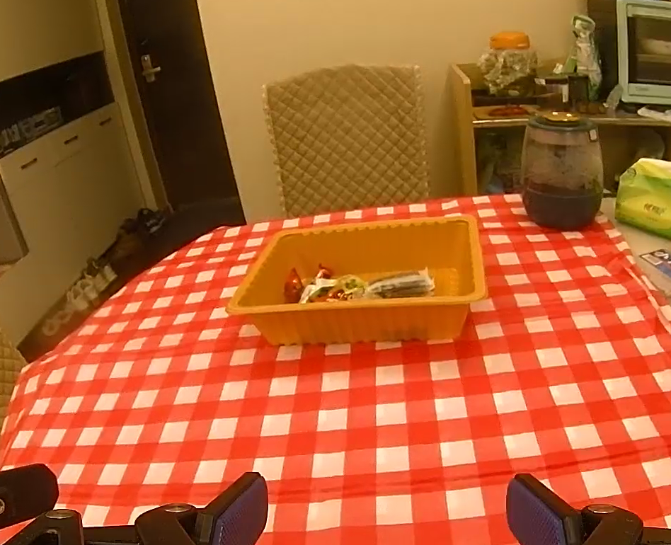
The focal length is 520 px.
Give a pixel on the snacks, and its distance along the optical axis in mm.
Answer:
[357, 284], 631 mm

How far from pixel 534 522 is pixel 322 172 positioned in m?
1.401

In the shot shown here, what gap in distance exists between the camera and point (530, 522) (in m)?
0.102

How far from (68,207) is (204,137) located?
1.054 meters

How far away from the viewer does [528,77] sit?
130.7 centimetres

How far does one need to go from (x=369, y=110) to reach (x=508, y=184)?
46.5 centimetres

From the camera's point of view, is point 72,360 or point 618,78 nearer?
point 72,360

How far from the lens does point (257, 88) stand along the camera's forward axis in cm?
160.6

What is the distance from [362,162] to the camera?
1.443 m

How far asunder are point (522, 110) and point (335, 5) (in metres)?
0.656

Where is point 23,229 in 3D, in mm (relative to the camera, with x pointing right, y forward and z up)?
(-1504, 2235, 259)

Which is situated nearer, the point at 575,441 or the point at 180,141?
the point at 575,441

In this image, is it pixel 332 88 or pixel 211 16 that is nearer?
pixel 332 88

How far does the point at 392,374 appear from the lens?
515 mm

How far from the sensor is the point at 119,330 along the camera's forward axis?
2.308 feet

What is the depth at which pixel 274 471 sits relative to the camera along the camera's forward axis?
428 millimetres

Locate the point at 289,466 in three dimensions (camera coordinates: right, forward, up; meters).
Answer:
(-0.042, 0.431, -0.165)

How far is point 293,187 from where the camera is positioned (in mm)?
1475
